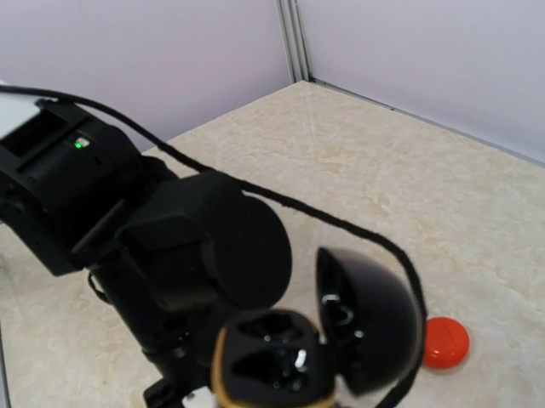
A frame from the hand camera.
Between the spot at x=187, y=334 and the spot at x=140, y=394, the nearer to the camera turns out to be the spot at x=187, y=334.
From the viewpoint of this photo, the spot at x=185, y=314 is 22 cm away.
Of the spot at x=146, y=83 and the spot at x=452, y=228, the one farther from the camera is the spot at x=146, y=83.
The spot at x=234, y=121 lies at roughly 85 cm from the camera.
As far as I can tell, the spot at x=183, y=132 is 91 cm from the camera.
